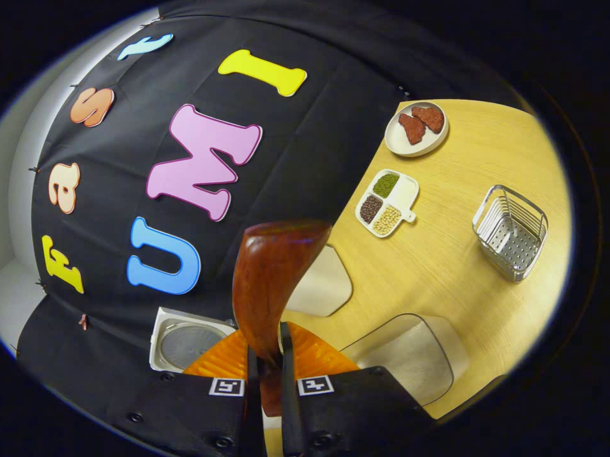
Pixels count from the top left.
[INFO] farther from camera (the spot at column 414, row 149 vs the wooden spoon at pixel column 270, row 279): the spot at column 414, row 149
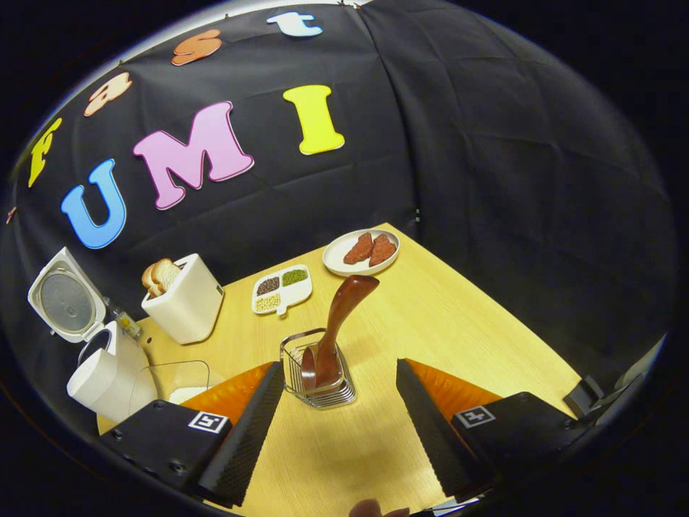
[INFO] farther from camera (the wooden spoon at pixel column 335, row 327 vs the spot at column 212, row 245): the spot at column 212, row 245
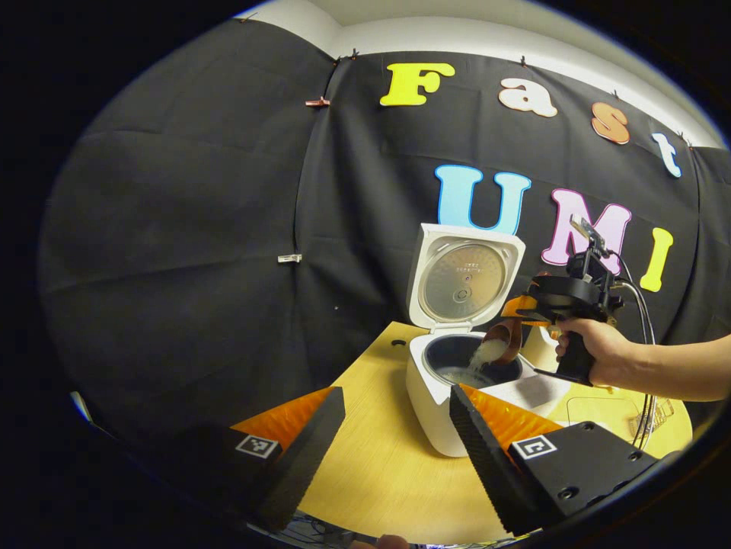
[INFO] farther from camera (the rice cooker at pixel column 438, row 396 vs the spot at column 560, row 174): the spot at column 560, row 174
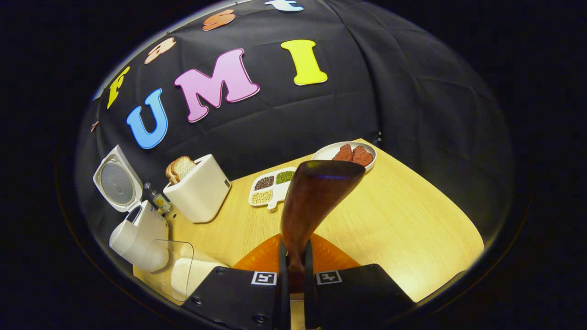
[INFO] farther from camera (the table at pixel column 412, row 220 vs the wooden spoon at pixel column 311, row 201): the table
